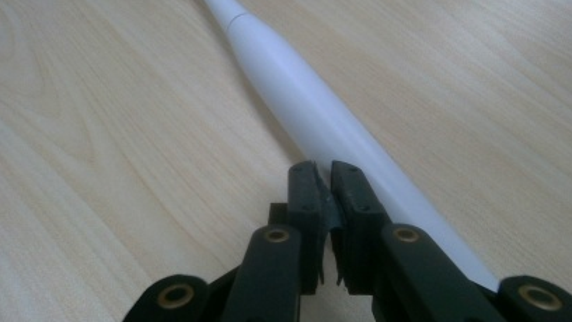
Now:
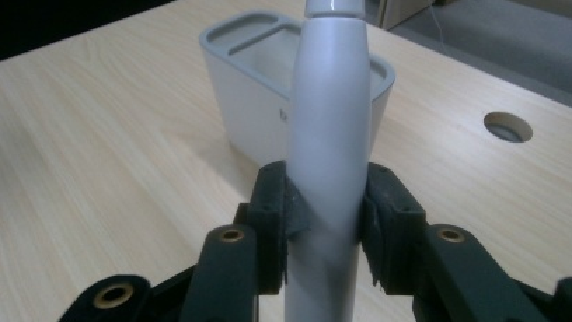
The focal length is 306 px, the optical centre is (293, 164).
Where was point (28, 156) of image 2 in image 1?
out of view
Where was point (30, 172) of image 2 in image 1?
out of view
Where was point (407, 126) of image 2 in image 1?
out of view
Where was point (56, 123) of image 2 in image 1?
out of view
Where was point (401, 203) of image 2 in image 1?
on the gripper
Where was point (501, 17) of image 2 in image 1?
out of view
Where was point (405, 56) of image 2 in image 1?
out of view
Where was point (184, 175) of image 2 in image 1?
out of view
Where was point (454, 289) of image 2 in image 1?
on the gripper
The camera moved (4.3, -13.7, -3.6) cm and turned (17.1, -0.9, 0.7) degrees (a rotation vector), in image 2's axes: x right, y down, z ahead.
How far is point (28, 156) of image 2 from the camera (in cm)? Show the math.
Same point in image 1: out of view, so can't triangulate
Depth ≈ 30.7 cm
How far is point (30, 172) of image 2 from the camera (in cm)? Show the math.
Same point in image 1: out of view, so can't triangulate
Depth ≈ 29.4 cm
